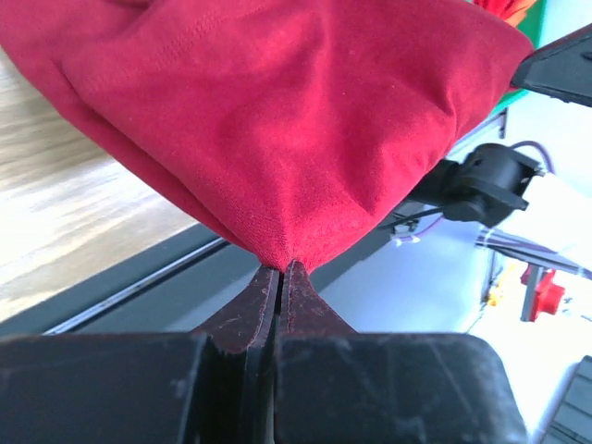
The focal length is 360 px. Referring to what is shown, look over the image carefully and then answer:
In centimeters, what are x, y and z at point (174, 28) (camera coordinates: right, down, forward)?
(-6.7, -10.8, 19.4)

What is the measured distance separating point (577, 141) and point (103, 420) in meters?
0.755

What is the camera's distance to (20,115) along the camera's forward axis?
8.05 inches

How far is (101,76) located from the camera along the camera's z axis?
176 millimetres

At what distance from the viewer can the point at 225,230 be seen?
0.485 feet

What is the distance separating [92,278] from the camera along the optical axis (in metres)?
0.257

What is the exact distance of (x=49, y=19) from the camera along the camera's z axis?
7.65 inches

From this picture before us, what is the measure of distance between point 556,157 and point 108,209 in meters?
0.703

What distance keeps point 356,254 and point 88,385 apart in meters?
0.448

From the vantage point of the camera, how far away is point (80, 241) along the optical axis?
0.245m

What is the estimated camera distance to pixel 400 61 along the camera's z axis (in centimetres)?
20.9

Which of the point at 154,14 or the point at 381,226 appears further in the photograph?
the point at 381,226

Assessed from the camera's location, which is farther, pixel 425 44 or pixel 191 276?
pixel 191 276

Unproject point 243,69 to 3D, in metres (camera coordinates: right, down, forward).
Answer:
(-0.030, -0.087, 0.200)

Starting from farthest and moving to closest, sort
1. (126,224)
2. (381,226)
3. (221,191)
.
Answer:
(381,226), (126,224), (221,191)

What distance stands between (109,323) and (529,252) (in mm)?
720

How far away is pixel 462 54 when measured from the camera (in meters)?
0.199
